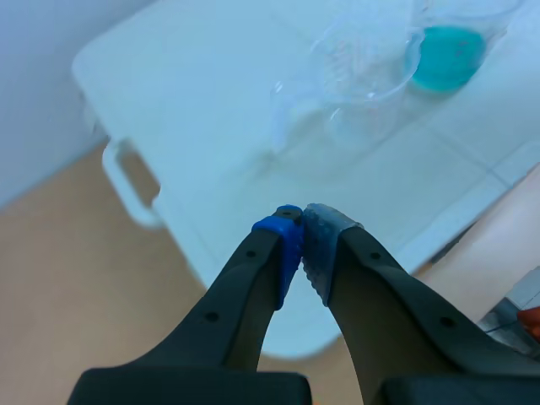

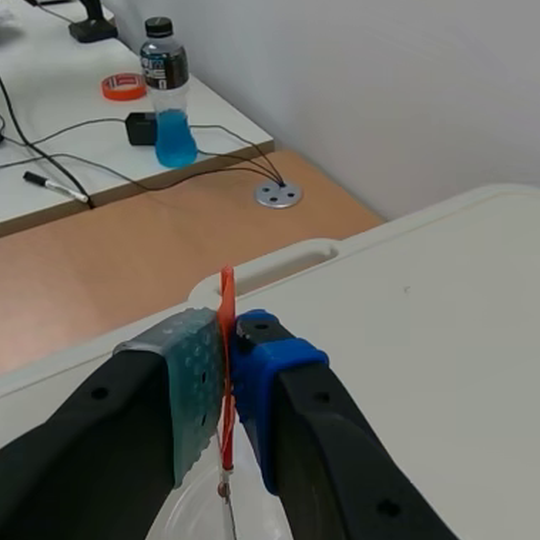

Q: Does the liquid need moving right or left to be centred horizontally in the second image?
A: right
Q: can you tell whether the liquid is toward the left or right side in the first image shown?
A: right
